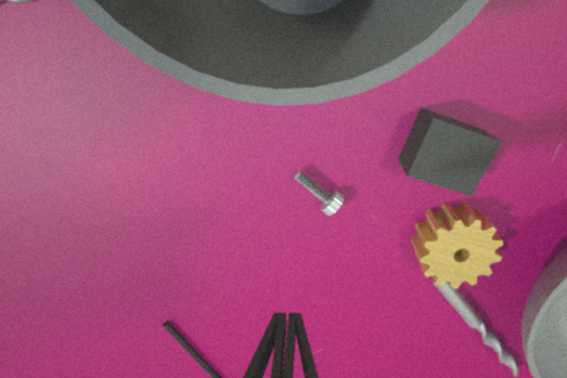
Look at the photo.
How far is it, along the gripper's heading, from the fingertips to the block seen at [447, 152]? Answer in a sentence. Moving straight along its axis, the tool tip reaches the level of the block seen at [447, 152] after 76 mm.
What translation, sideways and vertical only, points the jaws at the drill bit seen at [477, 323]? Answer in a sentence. Getting the TCP in line with the drill bit seen at [477, 323] takes 99 mm to the right and 89 mm down.
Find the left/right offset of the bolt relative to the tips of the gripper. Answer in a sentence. The arm's lateral step to align the jaws with the bolt is 13 mm to the right.
